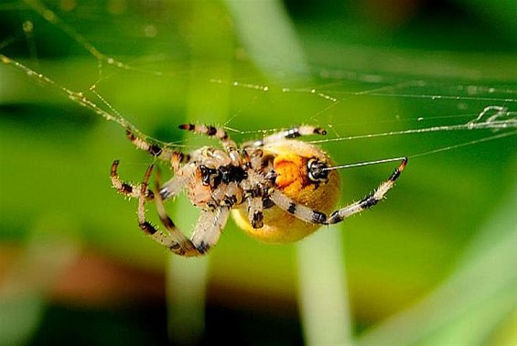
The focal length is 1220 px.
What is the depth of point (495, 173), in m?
0.161
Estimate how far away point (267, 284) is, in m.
0.164
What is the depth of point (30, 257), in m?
0.163
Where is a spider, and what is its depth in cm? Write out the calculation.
Location: (245, 188)
Edge pixels: (119, 190), (393, 182)
Size in the image = √((393 − 119)² + (190 − 182)²) = 274 px
Real size ≈ 2.8 cm
Depth = focal length × real size / size in the image = 1220 × 2.8 / 274 = 12.5 cm
